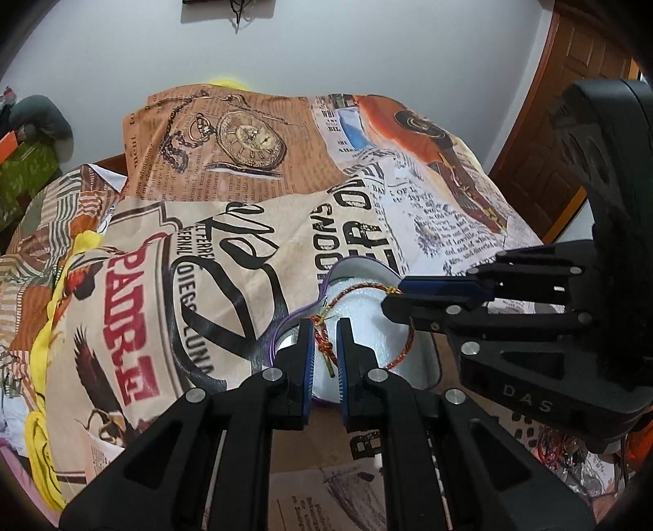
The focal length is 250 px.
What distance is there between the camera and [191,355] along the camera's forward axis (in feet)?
0.427

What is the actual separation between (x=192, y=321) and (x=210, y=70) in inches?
47.82

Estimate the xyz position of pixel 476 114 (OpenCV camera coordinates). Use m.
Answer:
(1.095, -1.089, 1.360)

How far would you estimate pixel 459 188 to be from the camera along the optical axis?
0.414m

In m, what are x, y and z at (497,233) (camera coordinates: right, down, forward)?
(0.225, -0.039, 0.274)

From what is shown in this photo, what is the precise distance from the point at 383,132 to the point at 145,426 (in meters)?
0.632

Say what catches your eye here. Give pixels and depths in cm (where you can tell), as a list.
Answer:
- tin (359, 264): 16.8 cm
- wooden door (552, 88)
- bracelet (359, 288)
- yellow cloth (40, 354)

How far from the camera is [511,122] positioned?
1.376m

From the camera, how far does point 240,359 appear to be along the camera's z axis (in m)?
0.143

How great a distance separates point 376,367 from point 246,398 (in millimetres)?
48

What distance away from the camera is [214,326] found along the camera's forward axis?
143mm

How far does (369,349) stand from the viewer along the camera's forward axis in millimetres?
97

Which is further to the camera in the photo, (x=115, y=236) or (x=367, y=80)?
(x=367, y=80)

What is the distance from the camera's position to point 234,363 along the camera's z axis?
14.0cm

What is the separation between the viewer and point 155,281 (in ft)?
0.468

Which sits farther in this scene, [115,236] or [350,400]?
[115,236]

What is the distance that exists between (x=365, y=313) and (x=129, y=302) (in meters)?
0.159

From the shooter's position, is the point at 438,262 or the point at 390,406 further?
the point at 438,262
